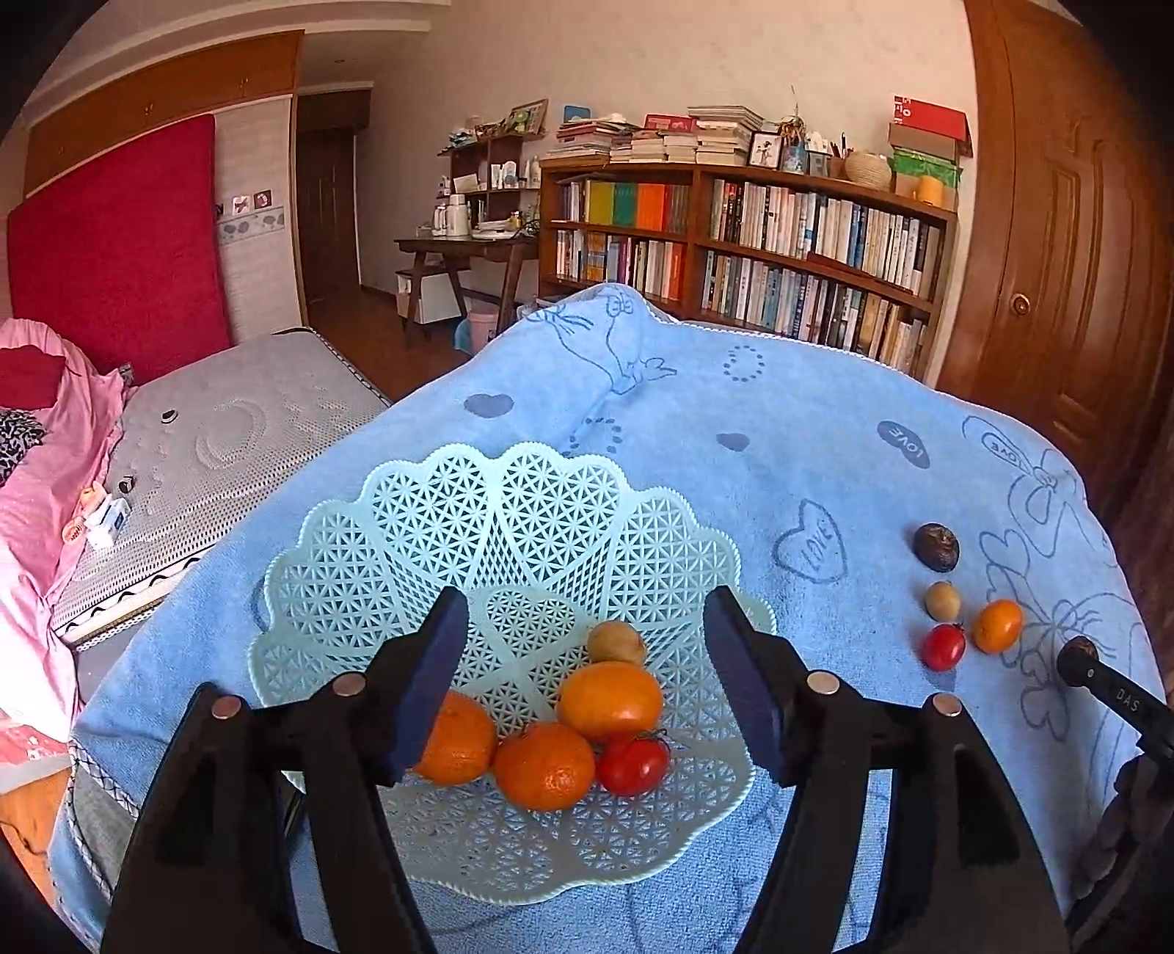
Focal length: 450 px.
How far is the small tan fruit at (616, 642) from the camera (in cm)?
20.9
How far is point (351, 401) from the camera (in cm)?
122.6
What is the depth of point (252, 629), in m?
0.17
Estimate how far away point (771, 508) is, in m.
0.31
